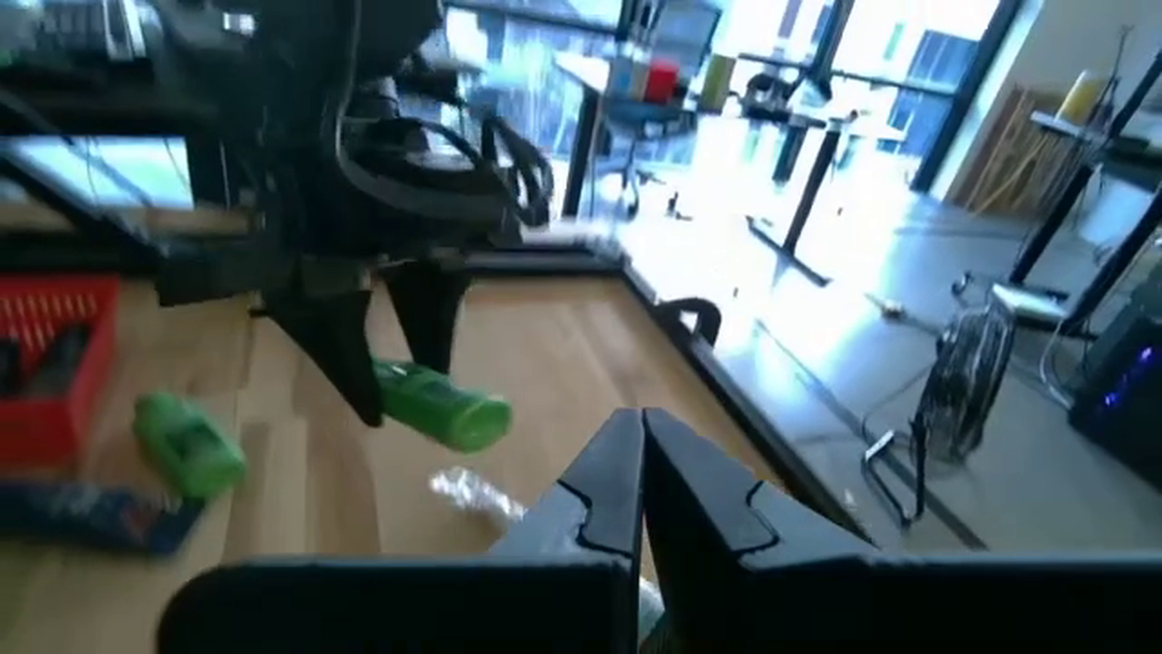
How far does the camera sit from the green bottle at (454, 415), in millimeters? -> It's 268 mm away.
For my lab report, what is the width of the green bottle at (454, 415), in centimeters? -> About 2.7 cm across.
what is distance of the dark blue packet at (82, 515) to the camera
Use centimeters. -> Looks like 32.5 cm.
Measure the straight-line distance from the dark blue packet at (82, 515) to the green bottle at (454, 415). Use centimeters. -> The distance is about 23.9 cm.
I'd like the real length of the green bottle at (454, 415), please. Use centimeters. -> 6.9 cm or so.
